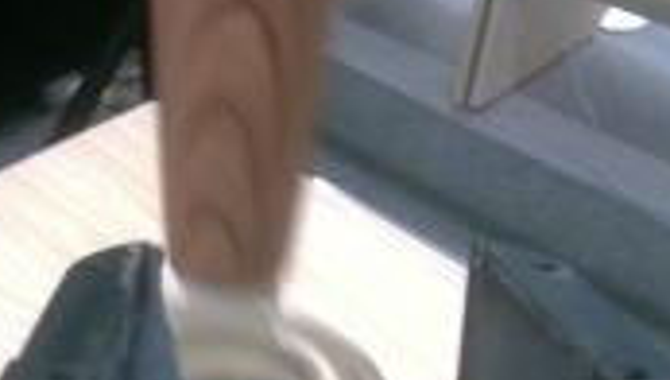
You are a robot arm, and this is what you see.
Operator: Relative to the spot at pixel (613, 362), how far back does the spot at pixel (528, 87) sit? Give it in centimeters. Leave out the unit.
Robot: 196
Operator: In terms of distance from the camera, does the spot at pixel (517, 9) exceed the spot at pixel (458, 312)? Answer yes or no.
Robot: yes
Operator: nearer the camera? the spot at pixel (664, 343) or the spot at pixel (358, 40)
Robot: spot at pixel (664, 343)
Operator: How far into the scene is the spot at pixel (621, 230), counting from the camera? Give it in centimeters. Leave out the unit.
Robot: 166
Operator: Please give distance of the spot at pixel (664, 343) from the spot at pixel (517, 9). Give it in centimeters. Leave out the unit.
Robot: 74
